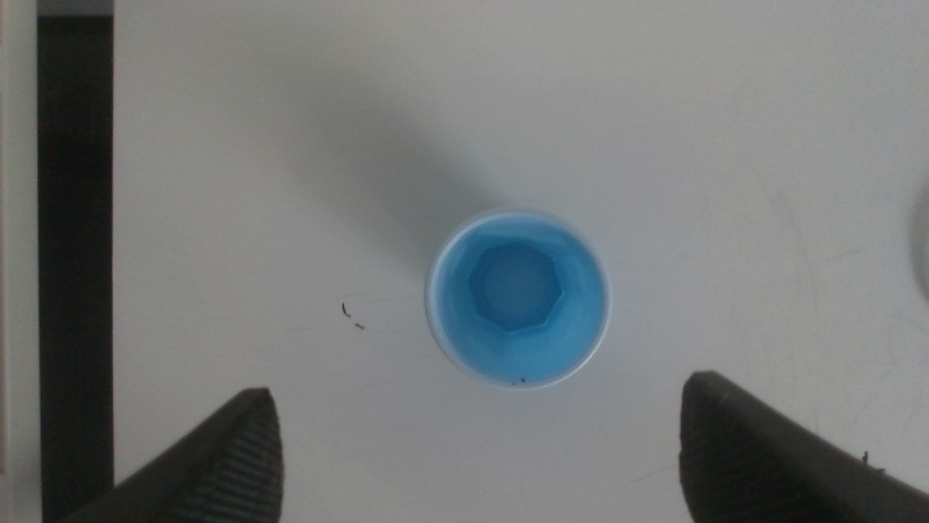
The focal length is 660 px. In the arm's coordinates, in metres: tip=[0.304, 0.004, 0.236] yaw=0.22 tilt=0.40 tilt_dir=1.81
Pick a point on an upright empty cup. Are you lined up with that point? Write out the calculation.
Upright empty cup: pixel (517, 299)
Going straight down, the gripper lands at: (481, 337)
Gap right in the picture ~ 0.018 m
Gap up in the picture ~ 0.018 m
Picture right, in the arm's axes = (cos(yaw), sin(yaw)) = (cos(0.22), sin(0.22)) = (0.976, 0.218)
Picture up, in the arm's axes = (-sin(yaw), cos(yaw)) = (-0.218, 0.976)
Move = gap right * picture right + gap up * picture up = 0.018 * (0.976, 0.218) + 0.018 * (-0.218, 0.976) = (0.014, 0.021) m
New position = tip + move = (0.304, 0.004) + (0.014, 0.021) = (0.318, 0.025) m
Length of the move = sqrt(0.014**2 + 0.021**2) = 0.025 m
Lined up (within 0.02 m)? 0.025 >= 0.02, so no
